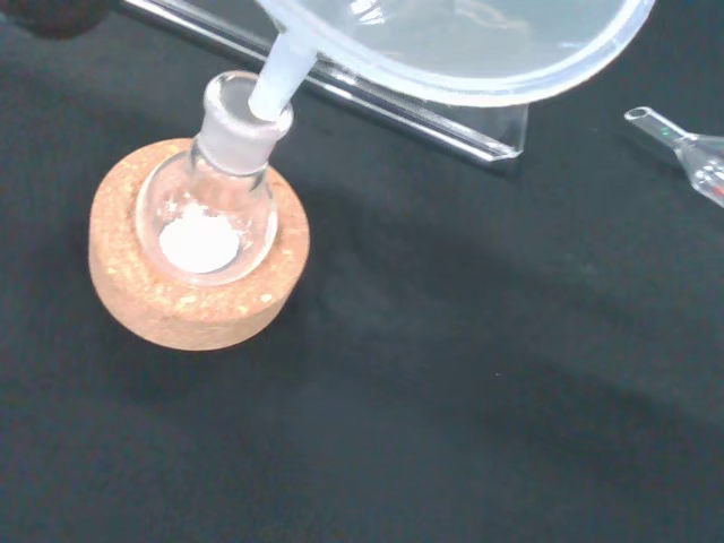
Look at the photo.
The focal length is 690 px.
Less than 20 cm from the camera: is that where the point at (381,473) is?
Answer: No.
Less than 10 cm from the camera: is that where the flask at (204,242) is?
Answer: No.
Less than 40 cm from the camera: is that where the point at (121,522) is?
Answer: Yes.
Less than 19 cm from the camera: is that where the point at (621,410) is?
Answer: No.
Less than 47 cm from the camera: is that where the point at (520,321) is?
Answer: Yes.
